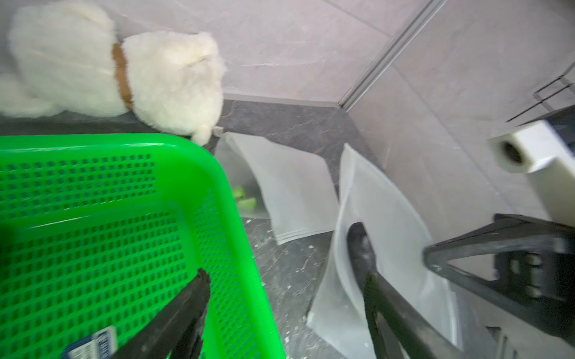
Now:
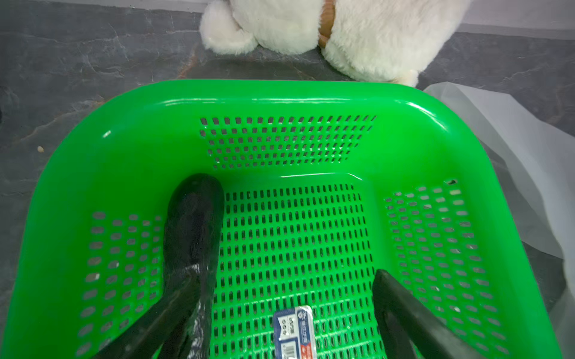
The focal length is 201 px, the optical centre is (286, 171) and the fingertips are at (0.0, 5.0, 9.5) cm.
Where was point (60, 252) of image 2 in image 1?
out of view
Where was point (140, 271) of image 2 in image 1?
out of view
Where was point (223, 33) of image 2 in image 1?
[14, 100]
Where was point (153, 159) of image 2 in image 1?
out of view
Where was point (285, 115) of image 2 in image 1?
[54, 160]
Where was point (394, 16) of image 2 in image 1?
[172, 93]
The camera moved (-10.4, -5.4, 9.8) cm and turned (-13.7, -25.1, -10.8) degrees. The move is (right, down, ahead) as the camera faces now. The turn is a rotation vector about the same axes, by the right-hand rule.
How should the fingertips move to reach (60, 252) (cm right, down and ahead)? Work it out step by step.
Match in image 1: out of view, so can't triangulate
Depth ≈ 9.3 cm
Right of the camera ≈ -10.4 cm
Down from the camera ≈ 3.5 cm
From the fingertips = (right, down, depth) − fingertips = (-10.4, 3.5, 9.3) − (0.0, 5.0, 9.5) = (-10.4, -1.5, -0.2) cm
Between the fingers? no
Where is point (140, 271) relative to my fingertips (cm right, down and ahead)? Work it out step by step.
Match in image 1: out of view, so can't triangulate
Depth ≈ 13.5 cm
Right of the camera ≈ -9.8 cm
Down from the camera ≈ 6.3 cm
From the fingertips = (right, down, depth) − fingertips = (-9.8, 6.3, 13.5) − (0.0, 5.0, 9.5) = (-9.8, 1.3, 4.0) cm
Between the fingers? no
